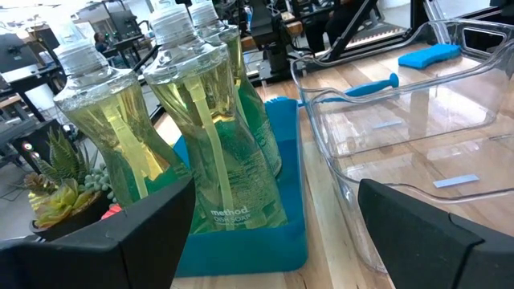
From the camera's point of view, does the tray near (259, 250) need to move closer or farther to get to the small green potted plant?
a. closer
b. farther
b
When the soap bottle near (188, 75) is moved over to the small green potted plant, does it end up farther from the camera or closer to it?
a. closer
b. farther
b
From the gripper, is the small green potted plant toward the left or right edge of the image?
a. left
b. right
a
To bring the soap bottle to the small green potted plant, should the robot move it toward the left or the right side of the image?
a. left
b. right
a
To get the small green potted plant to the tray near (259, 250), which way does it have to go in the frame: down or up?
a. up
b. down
b
